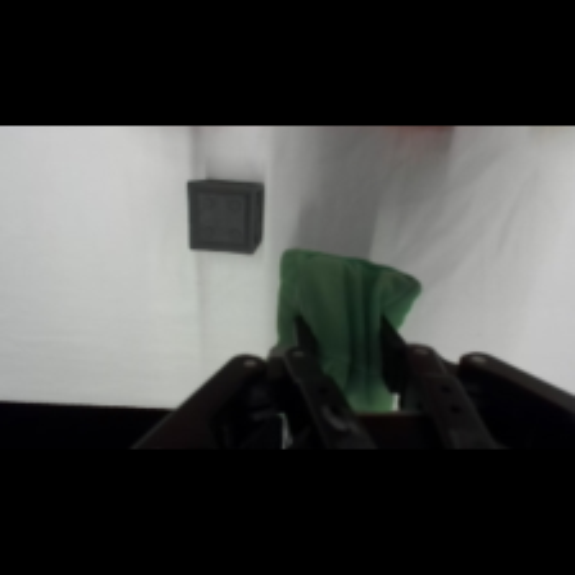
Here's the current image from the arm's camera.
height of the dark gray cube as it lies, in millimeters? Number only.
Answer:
49
